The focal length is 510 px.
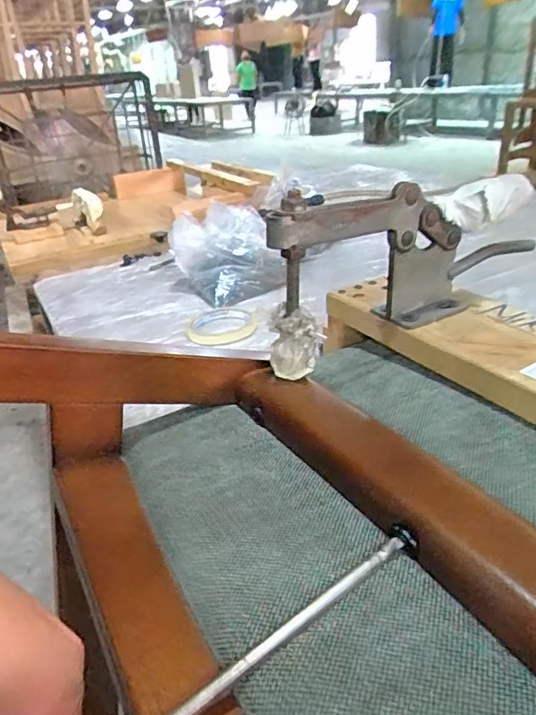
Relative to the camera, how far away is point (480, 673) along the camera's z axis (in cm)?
20.2

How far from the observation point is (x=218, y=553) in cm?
26.6

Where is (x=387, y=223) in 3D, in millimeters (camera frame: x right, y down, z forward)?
(87, -98, 377)

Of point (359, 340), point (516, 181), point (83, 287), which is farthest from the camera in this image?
point (83, 287)

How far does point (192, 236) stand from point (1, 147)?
2.126 meters

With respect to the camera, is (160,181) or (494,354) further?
(160,181)

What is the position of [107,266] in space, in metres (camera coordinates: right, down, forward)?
(-0.302, -0.171, 0.974)

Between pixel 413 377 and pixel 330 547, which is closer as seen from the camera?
pixel 330 547

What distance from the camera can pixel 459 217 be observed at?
418mm

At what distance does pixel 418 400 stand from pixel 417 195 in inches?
6.00

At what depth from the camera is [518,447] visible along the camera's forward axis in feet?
1.043

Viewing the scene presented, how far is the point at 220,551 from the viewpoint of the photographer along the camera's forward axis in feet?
0.873

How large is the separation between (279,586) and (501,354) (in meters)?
0.237

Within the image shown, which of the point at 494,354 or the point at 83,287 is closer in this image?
the point at 494,354

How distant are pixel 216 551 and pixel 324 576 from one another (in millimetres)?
59

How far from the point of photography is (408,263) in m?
0.416

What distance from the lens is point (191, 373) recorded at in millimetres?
378

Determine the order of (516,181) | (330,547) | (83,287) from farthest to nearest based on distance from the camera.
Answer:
(83,287) > (516,181) > (330,547)

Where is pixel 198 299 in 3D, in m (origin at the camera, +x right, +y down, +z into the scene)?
(-0.107, -0.089, 0.793)

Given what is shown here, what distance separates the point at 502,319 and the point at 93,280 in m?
0.719

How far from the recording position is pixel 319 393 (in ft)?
1.197

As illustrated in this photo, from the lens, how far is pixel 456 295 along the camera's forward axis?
0.464 meters

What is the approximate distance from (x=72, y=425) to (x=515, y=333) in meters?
0.336
